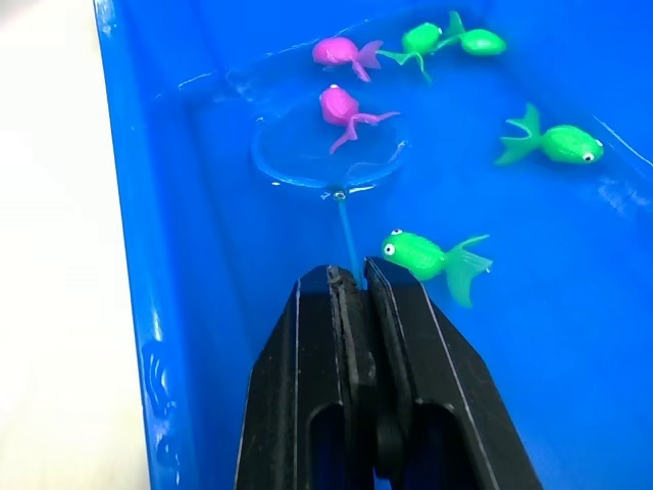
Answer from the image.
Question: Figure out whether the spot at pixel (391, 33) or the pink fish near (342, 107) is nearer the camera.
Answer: pink fish near (342, 107)

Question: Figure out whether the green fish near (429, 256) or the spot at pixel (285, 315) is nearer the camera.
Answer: spot at pixel (285, 315)

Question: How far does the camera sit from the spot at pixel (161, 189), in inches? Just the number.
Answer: 4.6

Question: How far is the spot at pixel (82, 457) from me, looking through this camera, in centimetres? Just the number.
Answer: 14.4

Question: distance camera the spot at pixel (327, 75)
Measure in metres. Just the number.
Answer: 0.212

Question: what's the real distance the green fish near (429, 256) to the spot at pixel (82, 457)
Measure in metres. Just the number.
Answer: 0.146

